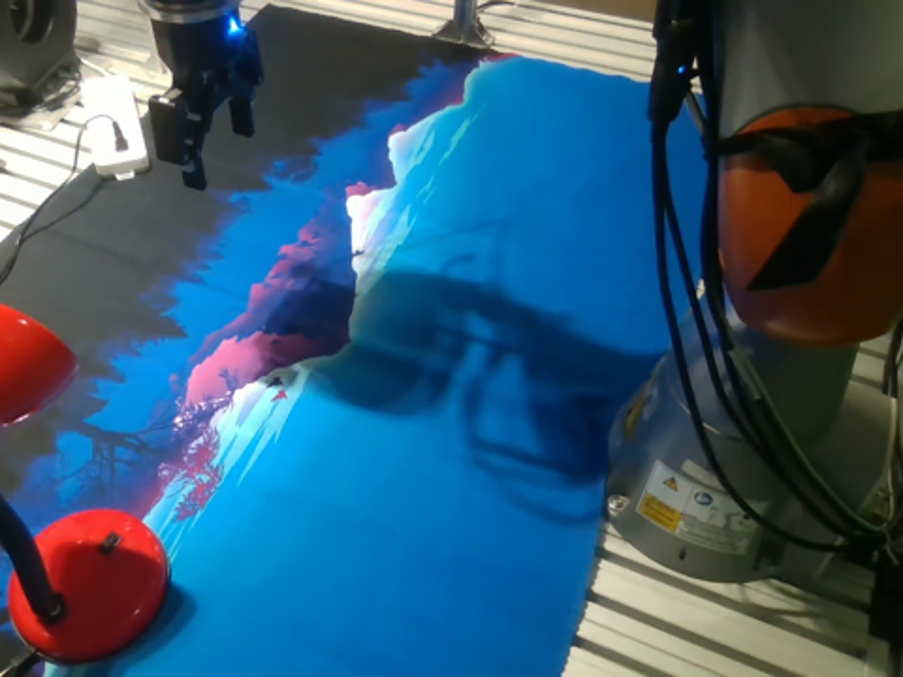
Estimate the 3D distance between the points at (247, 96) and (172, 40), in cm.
12.4
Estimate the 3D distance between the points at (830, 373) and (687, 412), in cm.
16.7
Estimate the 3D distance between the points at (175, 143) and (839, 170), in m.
0.497
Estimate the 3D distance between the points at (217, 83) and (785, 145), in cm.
46.0
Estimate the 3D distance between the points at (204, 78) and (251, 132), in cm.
11.4
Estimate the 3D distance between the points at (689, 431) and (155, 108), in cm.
51.0
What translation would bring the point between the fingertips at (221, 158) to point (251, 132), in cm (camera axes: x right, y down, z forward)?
2.7, -3.0, 1.9
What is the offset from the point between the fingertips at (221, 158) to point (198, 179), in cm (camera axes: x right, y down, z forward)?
-1.6, 2.7, -3.9
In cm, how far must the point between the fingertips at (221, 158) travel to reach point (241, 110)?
5.2
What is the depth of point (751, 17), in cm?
47.2
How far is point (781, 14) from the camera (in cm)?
45.7
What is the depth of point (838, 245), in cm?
47.5
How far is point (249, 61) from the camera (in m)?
0.813
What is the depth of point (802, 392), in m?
0.645
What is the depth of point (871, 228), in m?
0.467
